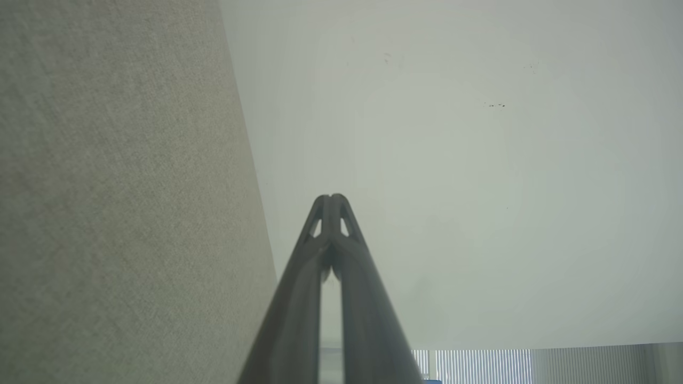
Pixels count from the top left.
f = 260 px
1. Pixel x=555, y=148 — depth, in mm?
619 mm or so.
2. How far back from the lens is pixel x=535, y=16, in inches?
The depth is 18.7 in.
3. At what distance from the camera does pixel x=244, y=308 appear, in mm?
Around 347 mm.
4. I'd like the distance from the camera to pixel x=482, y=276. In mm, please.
872 mm or so.
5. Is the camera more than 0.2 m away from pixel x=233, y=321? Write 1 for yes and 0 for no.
1
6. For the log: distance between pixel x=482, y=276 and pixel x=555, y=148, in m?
It comes to 0.477 m.
